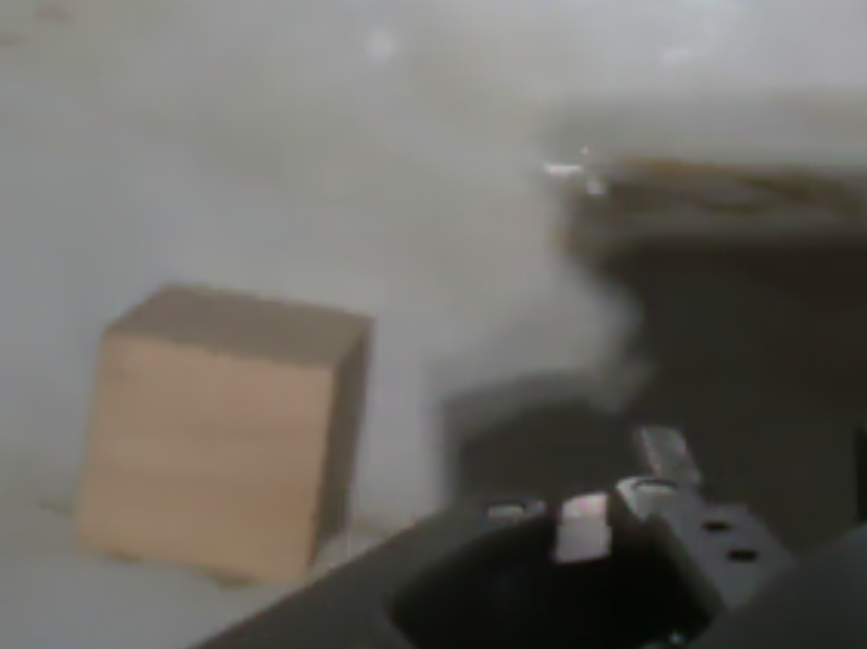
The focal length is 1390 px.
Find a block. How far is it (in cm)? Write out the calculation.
Pixel: (229, 367)
Edges: (202, 565), (244, 297)
Span in the image = √((244 - 202)² + (565 - 297)²) = 271 px
Actual span ≈ 6.0 cm
Distance = focal length · actual span / span in the image = 1390 · 6.0 / 271 = 30.8 cm
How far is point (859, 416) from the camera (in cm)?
33.2
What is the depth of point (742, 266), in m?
0.331
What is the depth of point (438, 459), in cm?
33.9
